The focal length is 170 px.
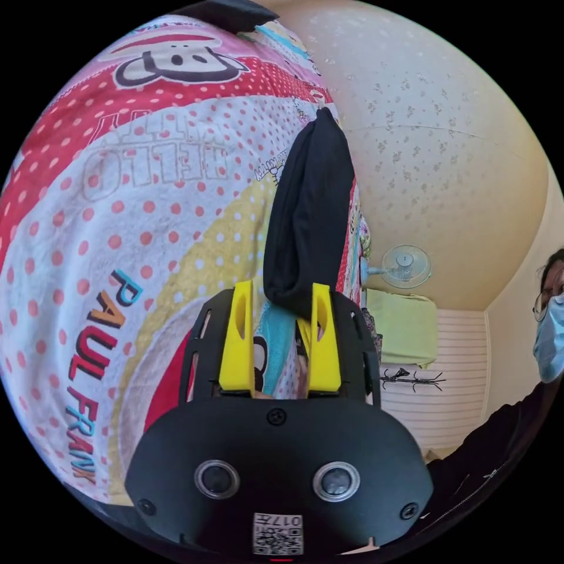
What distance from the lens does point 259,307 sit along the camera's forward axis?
0.200m

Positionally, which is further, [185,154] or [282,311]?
[282,311]

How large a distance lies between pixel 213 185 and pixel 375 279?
8.072 feet

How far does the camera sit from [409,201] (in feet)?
3.587

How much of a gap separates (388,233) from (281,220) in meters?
1.707

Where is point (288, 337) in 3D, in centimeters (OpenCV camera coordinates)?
(0.7, 8.1, 26.6)

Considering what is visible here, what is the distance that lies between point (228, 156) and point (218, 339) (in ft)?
0.559

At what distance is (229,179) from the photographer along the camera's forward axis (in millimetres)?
139

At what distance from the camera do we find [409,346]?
1803 millimetres

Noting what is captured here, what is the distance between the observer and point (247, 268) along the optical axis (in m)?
0.174

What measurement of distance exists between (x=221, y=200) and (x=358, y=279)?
1.301 meters

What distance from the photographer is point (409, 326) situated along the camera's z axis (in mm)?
1928

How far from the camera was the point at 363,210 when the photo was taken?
135.5 centimetres

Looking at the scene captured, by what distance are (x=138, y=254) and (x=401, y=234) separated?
1.922 meters

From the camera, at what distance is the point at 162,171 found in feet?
0.267

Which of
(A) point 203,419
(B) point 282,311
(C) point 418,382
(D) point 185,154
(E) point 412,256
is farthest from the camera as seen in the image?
(C) point 418,382

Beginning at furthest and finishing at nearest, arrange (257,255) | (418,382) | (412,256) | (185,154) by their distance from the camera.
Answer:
(418,382)
(412,256)
(257,255)
(185,154)

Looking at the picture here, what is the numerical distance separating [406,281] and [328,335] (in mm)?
1593

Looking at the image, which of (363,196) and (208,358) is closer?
(208,358)

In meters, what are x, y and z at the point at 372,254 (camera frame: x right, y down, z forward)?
(1.013, -0.387, 1.747)

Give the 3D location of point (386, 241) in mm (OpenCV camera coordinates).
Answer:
(1091, -504, 1548)

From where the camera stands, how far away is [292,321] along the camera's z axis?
0.272 metres

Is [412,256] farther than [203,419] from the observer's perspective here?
Yes
